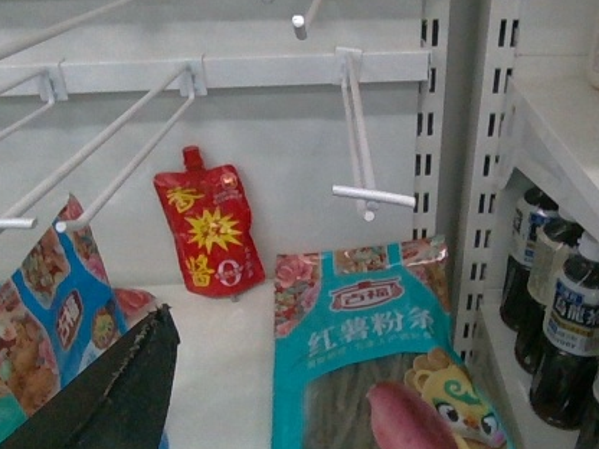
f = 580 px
Input: What is the depth value of pixel (134, 305) (centimeters)? Digits only.
Output: 64.0
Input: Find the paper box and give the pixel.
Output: not in view
Input: Can you tell how far pixel (282, 97) is from the camera (centimeters)? Digits only.
Output: 58.4
Input: Is there a teal packet in view? Reply YES or NO.
Output: YES
